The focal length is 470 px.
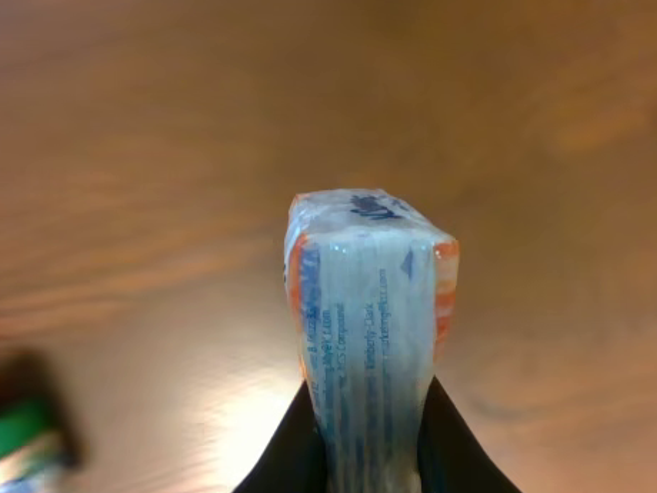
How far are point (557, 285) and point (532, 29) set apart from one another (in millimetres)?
221

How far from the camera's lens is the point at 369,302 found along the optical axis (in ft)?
0.220

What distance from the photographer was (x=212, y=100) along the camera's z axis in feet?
1.236

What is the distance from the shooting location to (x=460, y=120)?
38.2 centimetres

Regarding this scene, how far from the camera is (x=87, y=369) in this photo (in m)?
0.395

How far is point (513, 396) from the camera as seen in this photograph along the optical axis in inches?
15.96

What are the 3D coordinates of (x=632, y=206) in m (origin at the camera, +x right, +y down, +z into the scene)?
(0.270, -0.036, 0.392)

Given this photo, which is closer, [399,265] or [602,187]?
[399,265]

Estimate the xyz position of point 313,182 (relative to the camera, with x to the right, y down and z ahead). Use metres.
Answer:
(-0.012, -0.053, 0.384)

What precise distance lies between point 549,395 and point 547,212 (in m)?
0.165

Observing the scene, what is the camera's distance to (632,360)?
405 mm

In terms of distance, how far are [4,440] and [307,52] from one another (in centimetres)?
36.4

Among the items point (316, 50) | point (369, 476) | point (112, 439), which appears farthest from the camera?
point (112, 439)

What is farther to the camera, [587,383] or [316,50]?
[587,383]

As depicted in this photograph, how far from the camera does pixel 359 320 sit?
0.067 metres

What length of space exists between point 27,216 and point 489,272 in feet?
1.250

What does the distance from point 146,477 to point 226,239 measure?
216 mm

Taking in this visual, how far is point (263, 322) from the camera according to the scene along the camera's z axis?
0.394 meters

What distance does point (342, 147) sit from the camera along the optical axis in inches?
15.05

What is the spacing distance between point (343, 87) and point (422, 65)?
0.068 m

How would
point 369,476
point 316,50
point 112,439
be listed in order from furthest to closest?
point 112,439
point 316,50
point 369,476

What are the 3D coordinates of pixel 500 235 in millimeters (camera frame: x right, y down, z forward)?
(149, -10, 392)
